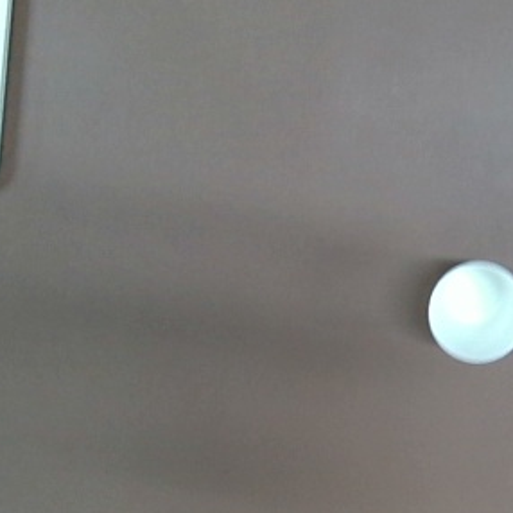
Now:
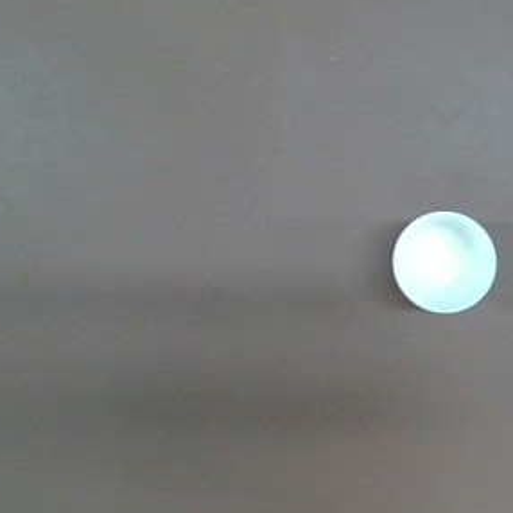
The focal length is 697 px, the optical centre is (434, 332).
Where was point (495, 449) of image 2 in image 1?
[498, 487]
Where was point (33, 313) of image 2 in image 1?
[67, 297]
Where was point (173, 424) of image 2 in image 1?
[189, 421]
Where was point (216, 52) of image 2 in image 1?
[280, 70]
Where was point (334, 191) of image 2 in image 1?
[377, 220]
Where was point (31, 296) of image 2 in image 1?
[67, 281]
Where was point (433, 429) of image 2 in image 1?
[440, 460]
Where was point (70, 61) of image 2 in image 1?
[136, 59]
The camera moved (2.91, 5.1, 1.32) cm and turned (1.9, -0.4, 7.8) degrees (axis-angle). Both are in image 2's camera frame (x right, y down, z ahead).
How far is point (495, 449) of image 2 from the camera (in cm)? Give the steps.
In image 1: (498, 487)
Lens distortion: small
Without the rotation = (498, 487) rotated by (-1.9, 0.4, -7.8) degrees = (526, 501)
Parallax in y = 501 - 449 = 52 px
Pixels from centre = 501 - 332 = 169 px
Depth = (focal length * move down - pixels from centre * move ahead) / parallax = (697 * 5.1 - 169 * 1.32) / 52 = (3554.7 - 223.08) / 52 = 3331.62 / 52 = 64.1 cm
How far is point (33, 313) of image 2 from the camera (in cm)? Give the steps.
In image 1: (67, 297)
Lens distortion: small
Without the rotation = (67, 297) rotated by (-1.9, 0.4, -7.8) degrees = (73, 370)
Parallax in y = 370 - 313 = 57 px
Pixels from centre = 370 - 332 = 38 px
Depth = (focal length * move down - pixels from centre * move ahead) / parallax = (697 * 5.1 - 38 * 1.32) / 57 = (3554.7 - 50.16) / 57 = 3504.54 / 57 = 61.5 cm
